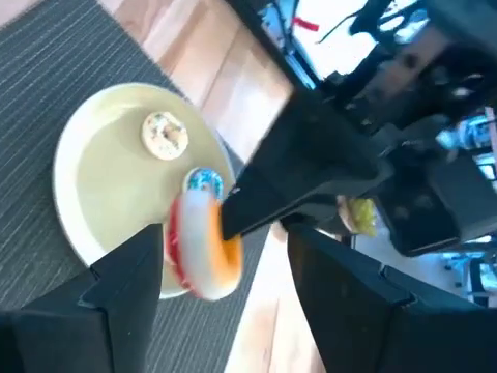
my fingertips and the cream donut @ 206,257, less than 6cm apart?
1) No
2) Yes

2) Yes

